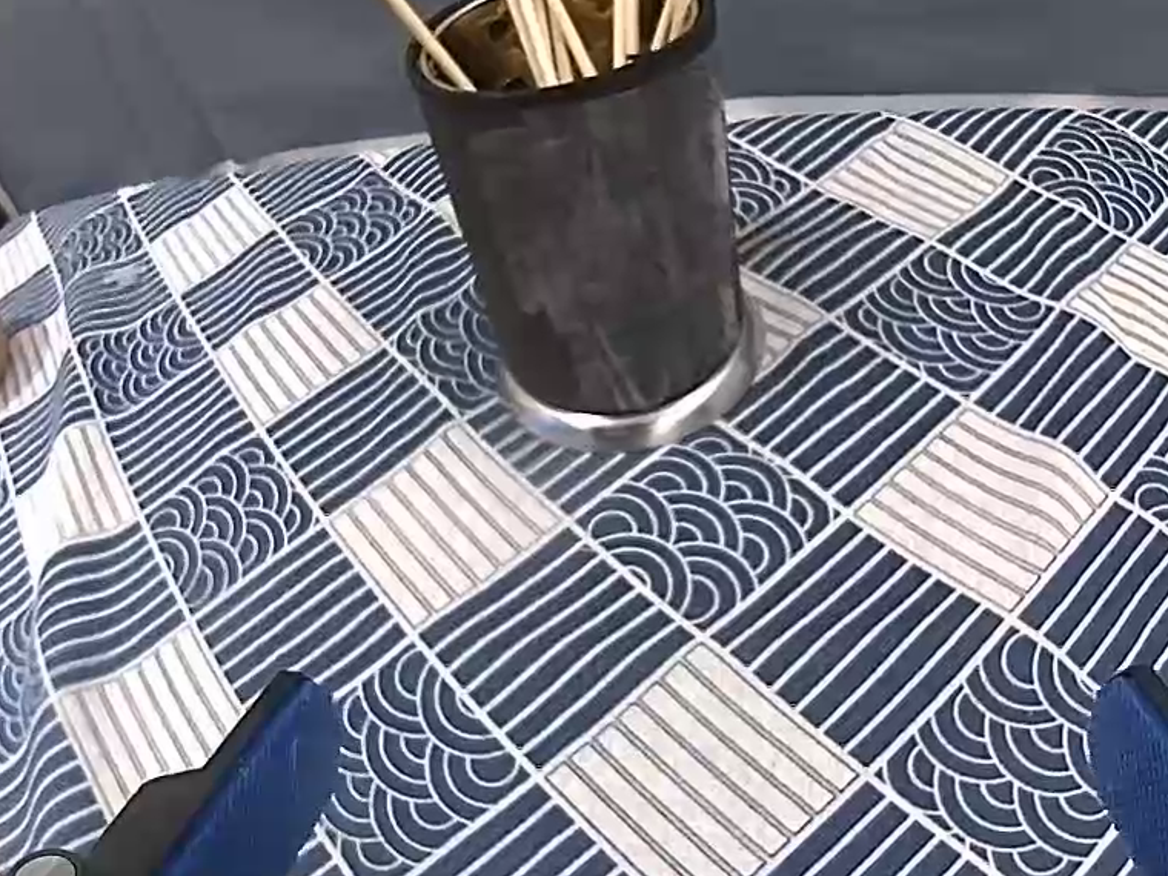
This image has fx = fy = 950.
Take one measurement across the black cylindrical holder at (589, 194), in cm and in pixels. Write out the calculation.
True span ≈ 9.5 cm
Edge pixels: (471, 258), (730, 202)
Apparent span = √((730 - 471)² + (258 - 202)²) = 265 px
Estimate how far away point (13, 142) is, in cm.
56.2
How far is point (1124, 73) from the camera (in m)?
0.494
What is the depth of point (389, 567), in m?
0.359
